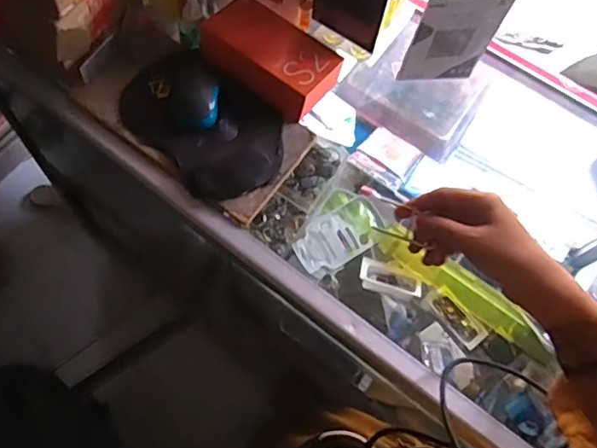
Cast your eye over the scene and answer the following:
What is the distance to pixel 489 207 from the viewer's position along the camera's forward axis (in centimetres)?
45.8

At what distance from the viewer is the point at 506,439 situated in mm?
566

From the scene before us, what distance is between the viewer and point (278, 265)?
2.039ft

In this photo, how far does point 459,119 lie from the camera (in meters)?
1.160

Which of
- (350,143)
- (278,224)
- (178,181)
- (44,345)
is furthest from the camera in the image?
(44,345)

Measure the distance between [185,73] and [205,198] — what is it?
6.90 inches

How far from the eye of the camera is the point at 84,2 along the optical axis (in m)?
0.615

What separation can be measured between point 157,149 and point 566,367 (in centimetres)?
48.4

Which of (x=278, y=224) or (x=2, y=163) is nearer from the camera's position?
(x=278, y=224)

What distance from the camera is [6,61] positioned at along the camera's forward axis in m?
0.704

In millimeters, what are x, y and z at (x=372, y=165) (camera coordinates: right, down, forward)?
(140, -113, 1030)

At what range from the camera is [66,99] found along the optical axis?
2.228 ft

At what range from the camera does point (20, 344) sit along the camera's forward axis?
4.571 ft

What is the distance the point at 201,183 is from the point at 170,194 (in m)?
0.040

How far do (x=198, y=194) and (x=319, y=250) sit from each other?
0.219m

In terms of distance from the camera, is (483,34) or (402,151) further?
(402,151)

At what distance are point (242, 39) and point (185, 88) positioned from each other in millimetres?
97

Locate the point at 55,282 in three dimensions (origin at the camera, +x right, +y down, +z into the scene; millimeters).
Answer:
(-705, 170, 1503)

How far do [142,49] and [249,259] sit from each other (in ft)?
1.052

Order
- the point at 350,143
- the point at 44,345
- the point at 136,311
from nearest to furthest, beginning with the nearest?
the point at 350,143 → the point at 44,345 → the point at 136,311

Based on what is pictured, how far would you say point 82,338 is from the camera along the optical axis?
1505mm

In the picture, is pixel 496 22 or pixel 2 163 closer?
pixel 496 22

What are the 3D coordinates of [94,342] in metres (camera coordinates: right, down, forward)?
(-0.594, 0.343, 1.523)
